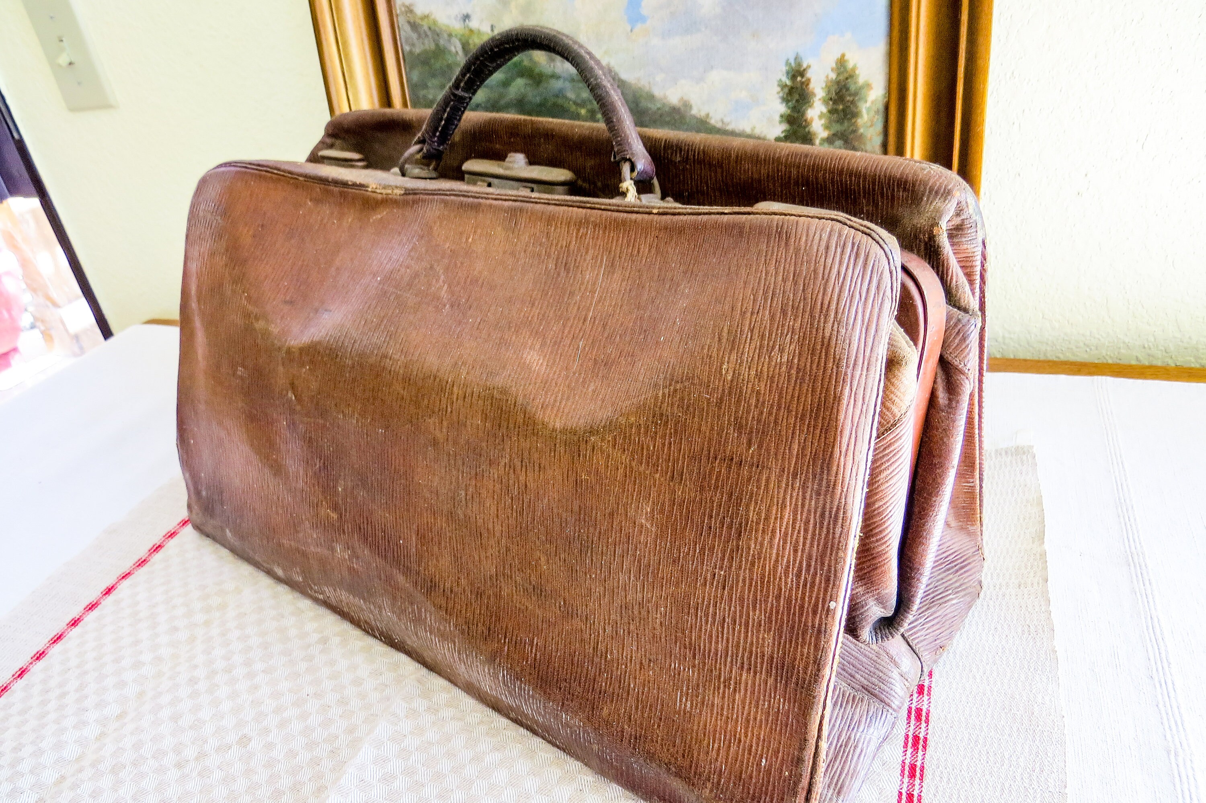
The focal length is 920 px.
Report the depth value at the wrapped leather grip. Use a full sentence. Measured from the camera, the wrapped leather grip is 578mm away.
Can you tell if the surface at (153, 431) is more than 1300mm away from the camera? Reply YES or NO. NO.
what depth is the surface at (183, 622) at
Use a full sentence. The z-distance from the camera to the surface at (183, 622) is 603mm.
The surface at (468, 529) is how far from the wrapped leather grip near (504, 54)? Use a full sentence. From the wrapped leather grip near (504, 54) to the surface at (468, 529) it is 297mm.
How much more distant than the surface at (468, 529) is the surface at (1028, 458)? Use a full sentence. The difference in camera distance, the surface at (1028, 458) minus the surface at (468, 529), is 151mm.
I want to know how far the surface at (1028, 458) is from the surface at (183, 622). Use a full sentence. The straight-line distance between the surface at (1028, 458) and the surface at (183, 622) is 584mm.
